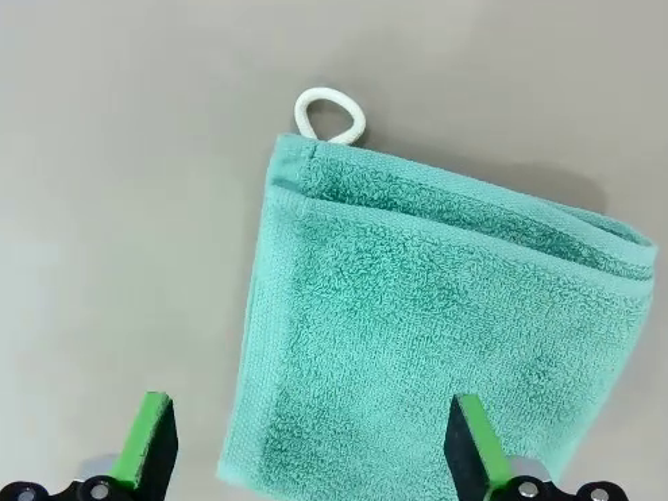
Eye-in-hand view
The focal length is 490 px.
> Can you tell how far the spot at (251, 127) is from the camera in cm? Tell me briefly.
Somewhere near 21cm.
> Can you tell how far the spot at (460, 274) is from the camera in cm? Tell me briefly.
Somewhere near 19cm.
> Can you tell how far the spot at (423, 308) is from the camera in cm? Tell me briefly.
Somewhere near 20cm.
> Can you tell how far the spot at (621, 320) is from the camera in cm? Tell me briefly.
Somewhere near 17cm.
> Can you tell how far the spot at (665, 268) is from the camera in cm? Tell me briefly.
Somewhere near 18cm.
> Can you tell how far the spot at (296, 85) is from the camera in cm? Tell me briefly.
Somewhere near 20cm.
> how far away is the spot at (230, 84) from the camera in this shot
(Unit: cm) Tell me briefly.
About 20cm from the camera.
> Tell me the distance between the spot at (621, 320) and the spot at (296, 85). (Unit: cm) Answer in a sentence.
The distance is about 16cm.
